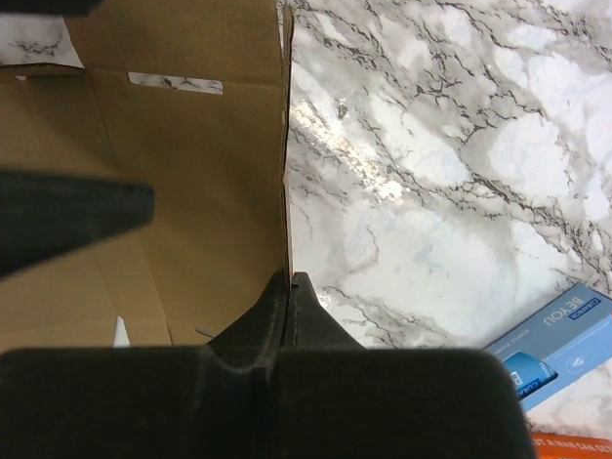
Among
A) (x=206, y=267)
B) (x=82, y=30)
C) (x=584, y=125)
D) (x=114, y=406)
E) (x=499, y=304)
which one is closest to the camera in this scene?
(x=114, y=406)

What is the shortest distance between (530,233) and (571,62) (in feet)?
0.333

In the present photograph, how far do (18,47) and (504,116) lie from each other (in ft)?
0.788

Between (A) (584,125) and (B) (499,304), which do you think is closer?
(A) (584,125)

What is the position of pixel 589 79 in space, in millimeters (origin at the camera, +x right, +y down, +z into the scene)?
(162, -86, 217)

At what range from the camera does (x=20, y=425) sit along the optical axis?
3.0 centimetres

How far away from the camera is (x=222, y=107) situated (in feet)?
0.376

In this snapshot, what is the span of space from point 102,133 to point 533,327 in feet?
0.907

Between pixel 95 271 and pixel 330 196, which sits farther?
pixel 330 196

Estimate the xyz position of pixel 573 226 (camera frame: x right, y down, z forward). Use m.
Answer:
(0.176, -0.002, 0.249)

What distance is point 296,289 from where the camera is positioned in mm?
122

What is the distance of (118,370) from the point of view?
33 millimetres

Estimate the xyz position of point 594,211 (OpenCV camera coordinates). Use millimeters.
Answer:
(190, -12, 249)

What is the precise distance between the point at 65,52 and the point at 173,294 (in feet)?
0.380

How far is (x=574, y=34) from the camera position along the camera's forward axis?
20.6 centimetres

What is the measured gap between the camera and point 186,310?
180 mm

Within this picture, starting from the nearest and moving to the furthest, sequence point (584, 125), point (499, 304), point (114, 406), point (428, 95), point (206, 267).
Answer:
point (114, 406) < point (206, 267) < point (428, 95) < point (584, 125) < point (499, 304)

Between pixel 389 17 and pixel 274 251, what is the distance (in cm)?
13.1

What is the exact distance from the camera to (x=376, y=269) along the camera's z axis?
231 mm

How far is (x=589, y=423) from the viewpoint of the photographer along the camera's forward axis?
32.1 cm

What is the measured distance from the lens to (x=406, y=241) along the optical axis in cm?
22.8

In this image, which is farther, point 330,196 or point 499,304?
point 499,304

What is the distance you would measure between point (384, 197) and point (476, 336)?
0.420 feet
